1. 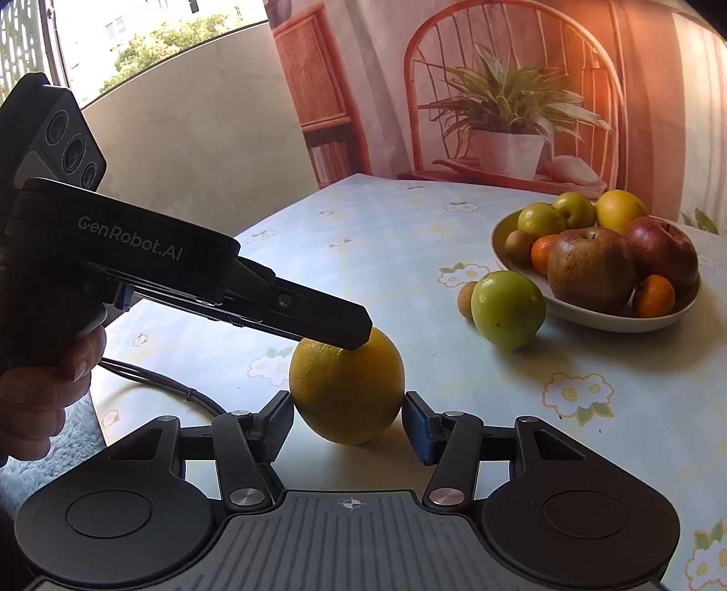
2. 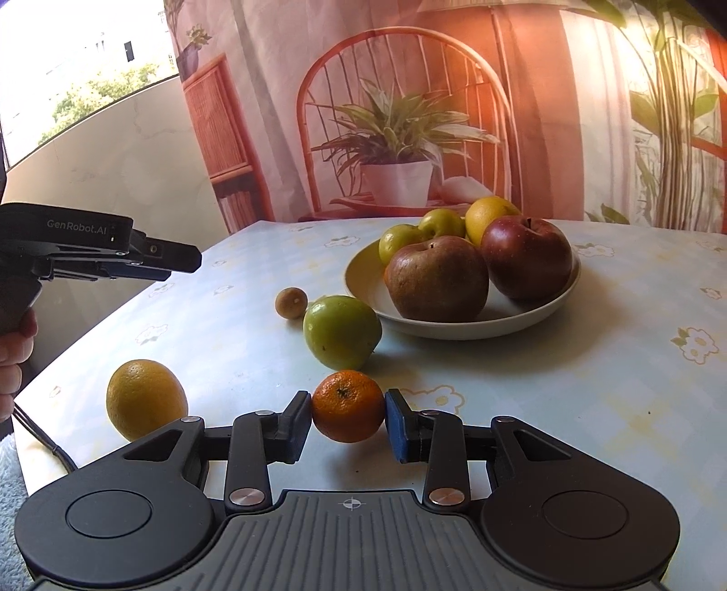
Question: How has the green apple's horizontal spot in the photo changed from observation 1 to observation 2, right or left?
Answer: left

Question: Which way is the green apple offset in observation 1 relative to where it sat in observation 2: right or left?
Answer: right

